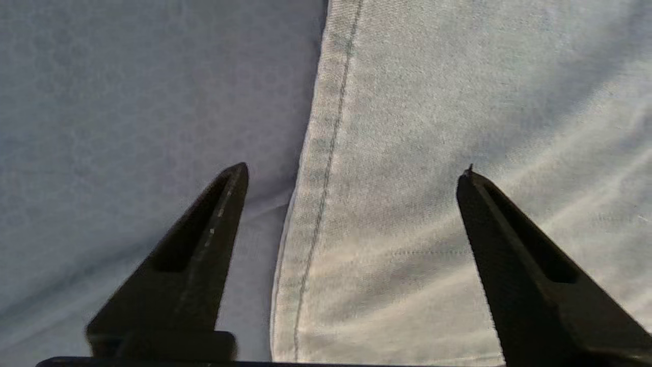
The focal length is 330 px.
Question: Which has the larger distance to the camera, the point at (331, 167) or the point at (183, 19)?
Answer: point at (331, 167)

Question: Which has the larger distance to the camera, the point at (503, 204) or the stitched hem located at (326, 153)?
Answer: stitched hem located at (326, 153)

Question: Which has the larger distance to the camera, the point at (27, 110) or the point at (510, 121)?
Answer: point at (510, 121)

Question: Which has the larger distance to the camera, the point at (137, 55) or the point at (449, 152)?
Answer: point at (449, 152)

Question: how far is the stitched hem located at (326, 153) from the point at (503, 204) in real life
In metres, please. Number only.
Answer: 0.092

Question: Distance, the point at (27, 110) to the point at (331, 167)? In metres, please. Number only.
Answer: 0.136

